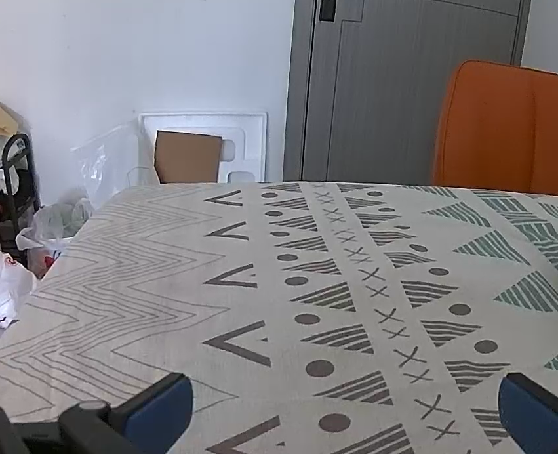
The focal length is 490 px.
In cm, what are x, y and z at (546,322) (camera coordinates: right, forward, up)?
(21.6, 34.9, -7.6)

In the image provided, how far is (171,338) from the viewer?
326 mm

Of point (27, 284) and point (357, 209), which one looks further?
point (27, 284)

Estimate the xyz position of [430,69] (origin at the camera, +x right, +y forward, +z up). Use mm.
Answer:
(547, 1693, 597)

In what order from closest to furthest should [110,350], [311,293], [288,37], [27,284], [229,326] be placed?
1. [110,350]
2. [229,326]
3. [311,293]
4. [27,284]
5. [288,37]

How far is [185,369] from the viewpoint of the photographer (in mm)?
298

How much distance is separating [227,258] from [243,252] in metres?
0.018

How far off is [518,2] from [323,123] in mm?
910

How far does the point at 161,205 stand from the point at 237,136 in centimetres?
126.0

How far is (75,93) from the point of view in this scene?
5.460 ft

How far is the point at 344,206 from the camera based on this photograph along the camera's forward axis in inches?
21.14

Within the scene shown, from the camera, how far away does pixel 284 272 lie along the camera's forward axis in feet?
1.334

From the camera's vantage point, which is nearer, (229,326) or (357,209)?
(229,326)

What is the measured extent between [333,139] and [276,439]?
5.299ft

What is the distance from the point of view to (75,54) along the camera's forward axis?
5.258ft

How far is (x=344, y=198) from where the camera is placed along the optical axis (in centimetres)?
55.8

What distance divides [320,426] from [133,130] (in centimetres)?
149.7

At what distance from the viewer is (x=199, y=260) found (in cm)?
42.4

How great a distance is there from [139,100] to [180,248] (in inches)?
55.51

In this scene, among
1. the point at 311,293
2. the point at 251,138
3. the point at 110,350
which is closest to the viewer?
the point at 110,350

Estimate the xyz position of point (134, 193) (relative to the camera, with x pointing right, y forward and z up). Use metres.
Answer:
(-0.172, 0.562, 0.041)

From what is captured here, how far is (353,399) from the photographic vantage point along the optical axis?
282 mm

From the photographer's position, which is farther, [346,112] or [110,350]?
[346,112]
